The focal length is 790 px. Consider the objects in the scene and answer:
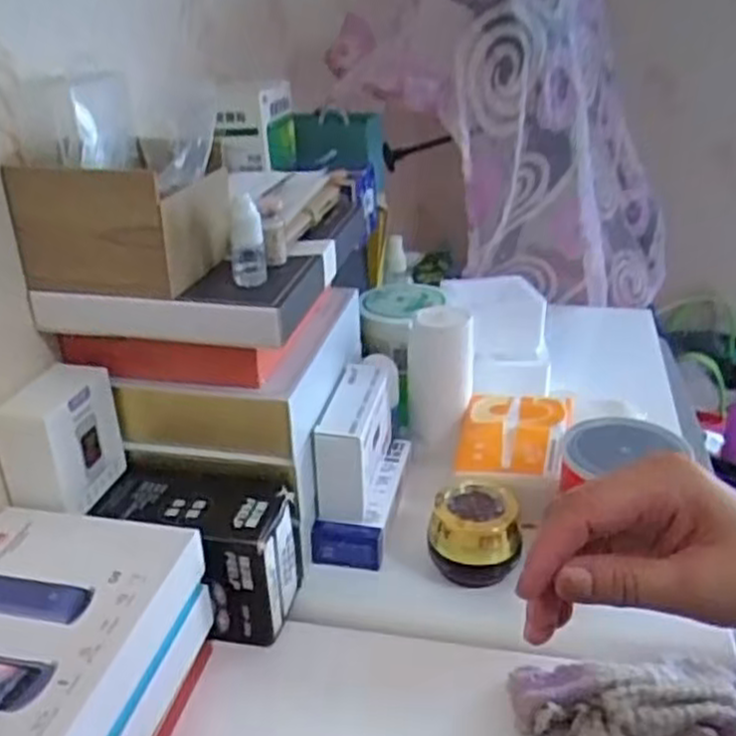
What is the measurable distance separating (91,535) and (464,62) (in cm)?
53.6

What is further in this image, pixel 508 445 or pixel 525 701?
pixel 508 445

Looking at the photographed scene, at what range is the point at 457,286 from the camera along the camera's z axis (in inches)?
30.86

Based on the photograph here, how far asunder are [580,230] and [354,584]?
0.550m

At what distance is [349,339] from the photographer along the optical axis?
27.92 inches

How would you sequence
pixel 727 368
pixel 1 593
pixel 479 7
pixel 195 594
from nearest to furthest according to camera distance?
1. pixel 1 593
2. pixel 195 594
3. pixel 479 7
4. pixel 727 368

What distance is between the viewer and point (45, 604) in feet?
1.357

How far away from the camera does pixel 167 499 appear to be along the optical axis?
1.705ft

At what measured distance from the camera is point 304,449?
542 millimetres

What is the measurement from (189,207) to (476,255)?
47.6cm

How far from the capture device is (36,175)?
18.02 inches

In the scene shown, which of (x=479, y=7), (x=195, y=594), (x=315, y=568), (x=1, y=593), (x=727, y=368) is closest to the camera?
(x=1, y=593)

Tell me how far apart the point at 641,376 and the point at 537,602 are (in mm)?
694

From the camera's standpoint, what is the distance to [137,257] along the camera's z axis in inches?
18.42

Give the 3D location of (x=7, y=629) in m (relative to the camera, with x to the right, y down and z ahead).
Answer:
(-0.181, 0.131, 0.397)

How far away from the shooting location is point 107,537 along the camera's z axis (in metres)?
0.457

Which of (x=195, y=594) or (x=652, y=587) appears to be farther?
(x=195, y=594)

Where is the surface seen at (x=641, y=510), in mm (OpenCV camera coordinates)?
(110, 58, 318)

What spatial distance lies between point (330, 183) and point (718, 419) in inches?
47.53

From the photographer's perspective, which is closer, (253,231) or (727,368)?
(253,231)

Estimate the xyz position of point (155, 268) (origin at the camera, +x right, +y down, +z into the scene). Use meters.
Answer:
(-0.127, -0.060, 0.471)

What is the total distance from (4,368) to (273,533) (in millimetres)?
196

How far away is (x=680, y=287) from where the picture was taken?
1697 mm
